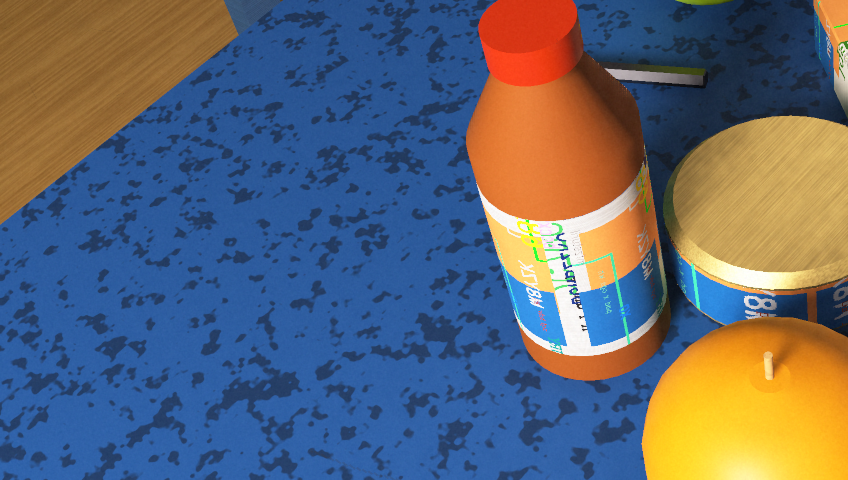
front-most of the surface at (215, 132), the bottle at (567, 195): the bottle at (567, 195)
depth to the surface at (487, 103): 16.4 inches
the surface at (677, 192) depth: 19.2 inches
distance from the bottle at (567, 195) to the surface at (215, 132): 10.3 inches
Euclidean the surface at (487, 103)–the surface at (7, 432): 9.9 inches
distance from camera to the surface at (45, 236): 24.0 inches
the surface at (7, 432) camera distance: 21.0 inches
